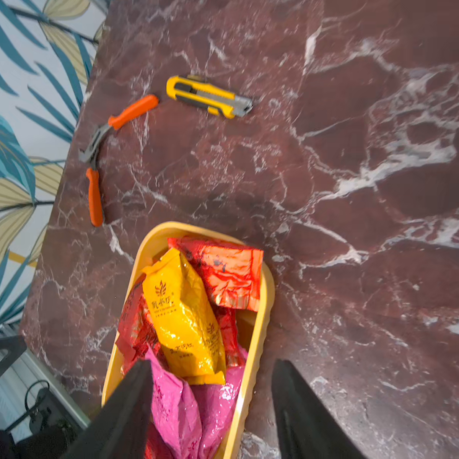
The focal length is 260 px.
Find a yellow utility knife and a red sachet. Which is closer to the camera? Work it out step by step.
Yellow utility knife: at (190, 90), depth ≈ 37.1 cm
Red sachet: at (225, 263), depth ≈ 23.0 cm
Depths: 23.0 < 37.1
Closer: red sachet
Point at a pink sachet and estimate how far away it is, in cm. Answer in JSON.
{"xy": [174, 410], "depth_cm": 21.8}
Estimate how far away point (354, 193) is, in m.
0.257
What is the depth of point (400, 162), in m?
0.241
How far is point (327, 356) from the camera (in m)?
0.248
